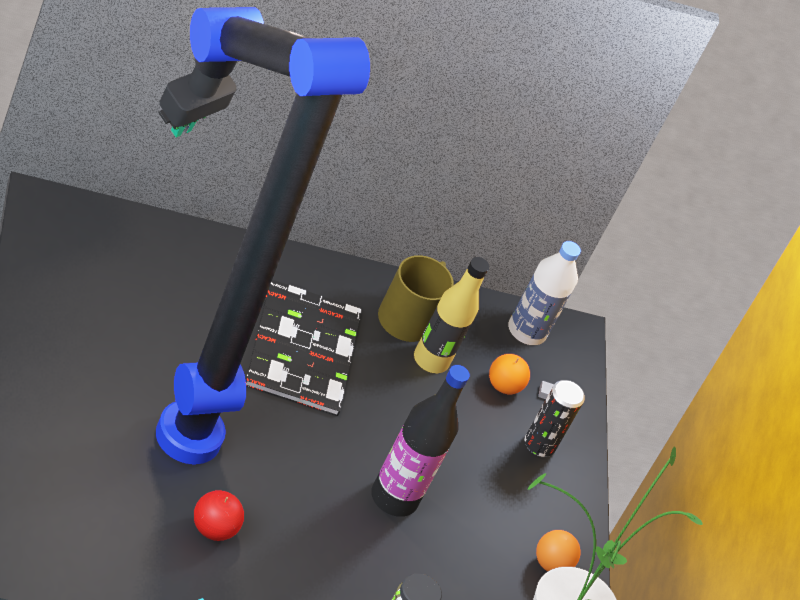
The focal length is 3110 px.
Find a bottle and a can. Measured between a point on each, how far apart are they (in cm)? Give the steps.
Bottle: pixel (545, 296), depth: about 492.5 cm
Can: pixel (554, 418), depth: about 478.7 cm
Gap in the image plane: about 18.8 cm
Depth gap = 492.5 - 478.7 = 13.8 cm
Total distance = sqrt(gap in the image plane^2 + depth gap^2) = sqrt(18.8^2 + 13.8^2) = 23.3 cm
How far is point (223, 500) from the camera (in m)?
4.511
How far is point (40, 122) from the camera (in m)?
5.122
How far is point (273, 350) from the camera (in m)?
4.807
